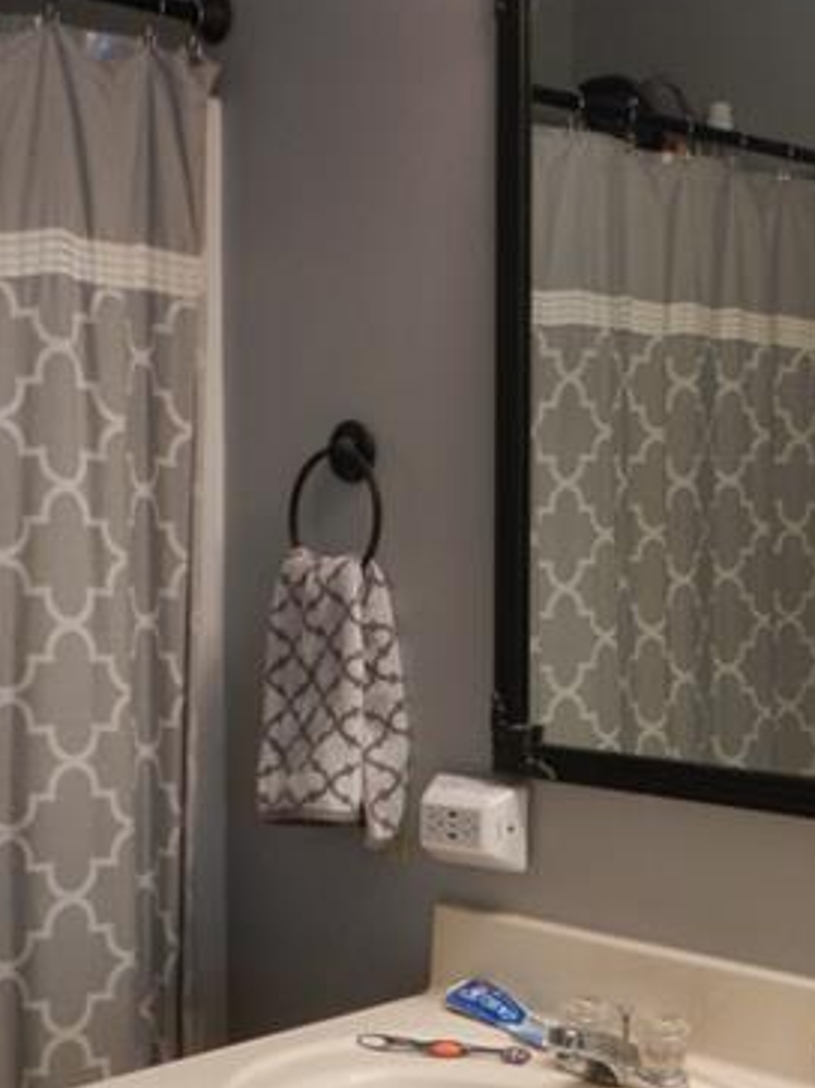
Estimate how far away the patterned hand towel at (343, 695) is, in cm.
222.9
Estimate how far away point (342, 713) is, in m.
2.192
